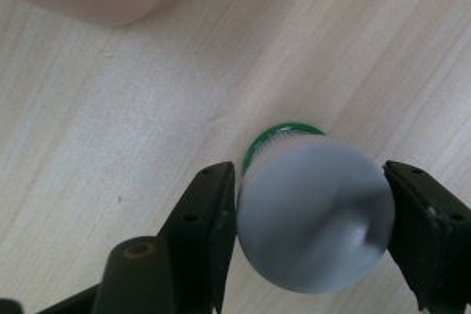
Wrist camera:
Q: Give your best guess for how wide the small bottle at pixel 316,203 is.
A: 4.1 cm
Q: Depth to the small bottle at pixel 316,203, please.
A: 8.6 cm
